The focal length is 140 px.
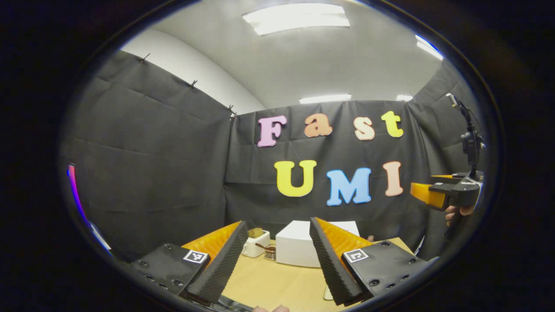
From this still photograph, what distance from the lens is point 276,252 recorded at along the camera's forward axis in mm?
626

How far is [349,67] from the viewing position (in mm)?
1849

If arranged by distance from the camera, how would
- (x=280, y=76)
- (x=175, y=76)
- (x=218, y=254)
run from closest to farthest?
(x=218, y=254) < (x=175, y=76) < (x=280, y=76)

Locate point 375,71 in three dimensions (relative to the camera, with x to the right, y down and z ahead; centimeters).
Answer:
(187.1, -184.9, 168.6)

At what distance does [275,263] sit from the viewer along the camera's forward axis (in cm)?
63.3

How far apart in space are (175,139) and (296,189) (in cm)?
108.3

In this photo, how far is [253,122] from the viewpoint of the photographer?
1.502 meters

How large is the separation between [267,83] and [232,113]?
1.758 m

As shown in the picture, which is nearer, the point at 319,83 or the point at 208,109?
the point at 208,109

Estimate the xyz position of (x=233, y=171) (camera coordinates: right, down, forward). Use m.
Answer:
(-0.429, 0.173, 1.323)

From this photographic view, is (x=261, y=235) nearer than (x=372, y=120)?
Yes

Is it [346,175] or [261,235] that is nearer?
[261,235]

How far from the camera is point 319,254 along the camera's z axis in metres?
0.087

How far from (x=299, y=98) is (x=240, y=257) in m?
3.660

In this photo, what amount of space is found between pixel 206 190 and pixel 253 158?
558mm

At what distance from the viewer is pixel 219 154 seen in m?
1.287

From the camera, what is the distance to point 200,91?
1094mm

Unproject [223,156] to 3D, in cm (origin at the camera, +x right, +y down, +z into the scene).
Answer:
(-54.1, 0.1, 132.6)

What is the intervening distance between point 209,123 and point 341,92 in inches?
115.14

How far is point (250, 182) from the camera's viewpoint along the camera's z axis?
124.3cm

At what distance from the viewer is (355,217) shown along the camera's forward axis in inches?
35.93

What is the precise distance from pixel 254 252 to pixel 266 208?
492mm

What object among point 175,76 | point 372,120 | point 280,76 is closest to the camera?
point 175,76
